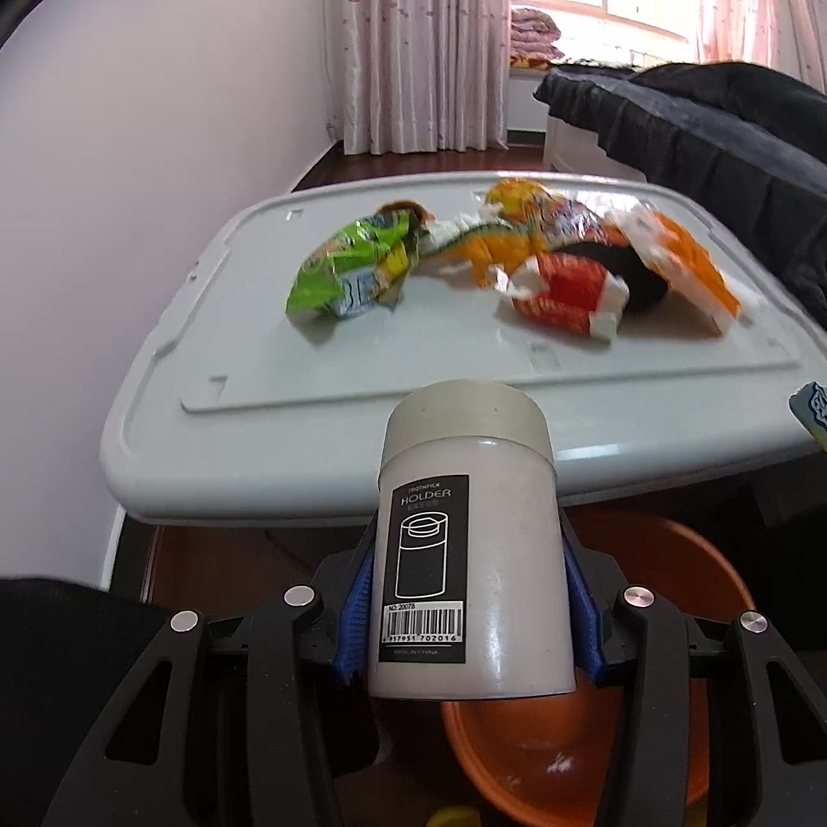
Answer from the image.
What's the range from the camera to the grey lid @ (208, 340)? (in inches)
10.5 inches
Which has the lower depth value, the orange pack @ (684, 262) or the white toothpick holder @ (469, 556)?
the white toothpick holder
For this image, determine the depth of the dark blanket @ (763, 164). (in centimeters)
32.2 centimeters
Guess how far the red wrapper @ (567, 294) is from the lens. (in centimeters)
25.5 centimeters
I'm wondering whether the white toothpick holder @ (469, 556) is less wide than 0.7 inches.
no
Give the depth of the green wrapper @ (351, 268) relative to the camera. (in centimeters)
25.5 centimeters
